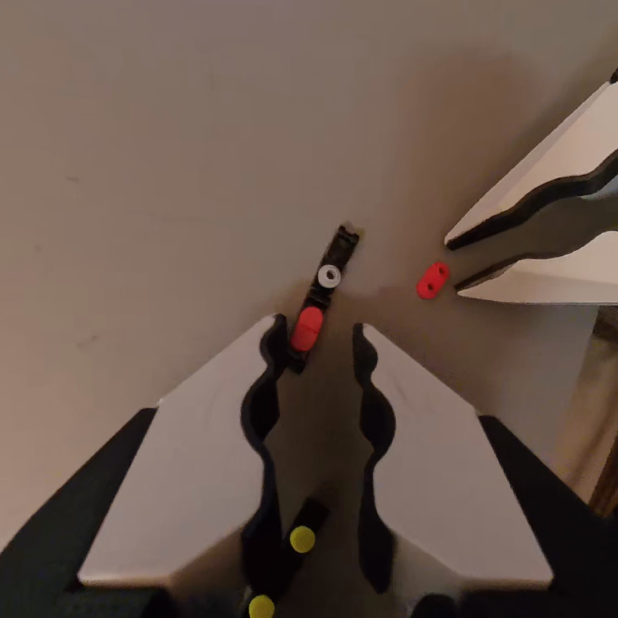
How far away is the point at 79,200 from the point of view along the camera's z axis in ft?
0.488

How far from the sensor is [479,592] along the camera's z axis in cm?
5.7

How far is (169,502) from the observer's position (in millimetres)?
72

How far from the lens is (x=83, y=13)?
0.161 m

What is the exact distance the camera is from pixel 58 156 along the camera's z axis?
15.0 cm

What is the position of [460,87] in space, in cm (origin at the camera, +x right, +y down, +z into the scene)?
(6.3, -8.7, 19.5)

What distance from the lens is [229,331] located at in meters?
0.152

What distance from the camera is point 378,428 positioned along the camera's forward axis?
0.334ft

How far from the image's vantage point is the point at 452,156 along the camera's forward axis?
0.188 m

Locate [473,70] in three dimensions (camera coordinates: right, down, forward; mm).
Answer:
(69, -96, 198)

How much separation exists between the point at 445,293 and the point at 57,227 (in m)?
0.135

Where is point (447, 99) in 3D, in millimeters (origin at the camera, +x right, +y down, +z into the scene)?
(57, -82, 192)

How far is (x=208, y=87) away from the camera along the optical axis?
167 millimetres
